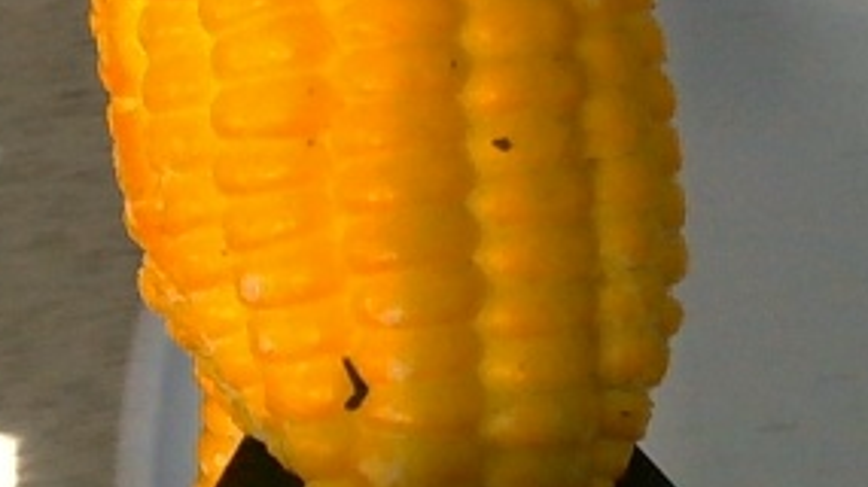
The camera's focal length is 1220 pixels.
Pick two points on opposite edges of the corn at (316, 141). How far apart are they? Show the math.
Actual size ≈ 4.0 cm
Endpoints: (120, 174), (664, 85)
Size in the image = √((664 - 120)² + (174 - 85)²) = 551 px
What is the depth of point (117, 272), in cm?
24.2
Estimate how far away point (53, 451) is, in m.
0.244
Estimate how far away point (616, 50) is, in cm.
8.3
